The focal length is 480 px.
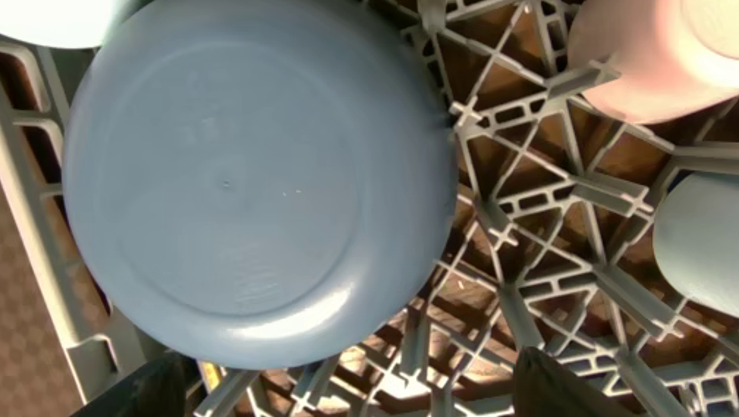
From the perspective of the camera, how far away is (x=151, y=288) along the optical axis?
211 mm

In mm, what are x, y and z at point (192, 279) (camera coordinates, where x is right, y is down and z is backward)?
(-78, 32, -207)

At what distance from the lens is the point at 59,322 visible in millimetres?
226

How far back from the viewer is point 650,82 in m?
0.19

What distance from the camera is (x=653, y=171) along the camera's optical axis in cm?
26.8

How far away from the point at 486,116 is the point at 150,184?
179 millimetres

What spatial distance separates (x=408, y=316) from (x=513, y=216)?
82mm

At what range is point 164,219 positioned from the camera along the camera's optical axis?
204 mm

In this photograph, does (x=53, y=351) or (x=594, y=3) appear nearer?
(x=594, y=3)

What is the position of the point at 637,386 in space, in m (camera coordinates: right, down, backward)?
(0.139, 0.093, -0.252)

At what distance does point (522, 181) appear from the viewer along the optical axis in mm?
273

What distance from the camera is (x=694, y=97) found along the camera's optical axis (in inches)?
7.49

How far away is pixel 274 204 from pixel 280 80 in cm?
5.1

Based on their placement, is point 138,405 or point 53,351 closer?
point 138,405

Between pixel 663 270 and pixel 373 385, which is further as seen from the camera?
pixel 373 385

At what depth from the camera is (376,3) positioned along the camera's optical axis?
0.27 metres

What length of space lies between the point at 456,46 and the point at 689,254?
0.16 m

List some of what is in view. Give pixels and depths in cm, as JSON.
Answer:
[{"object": "plate", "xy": [254, 173], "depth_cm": 19.6}]
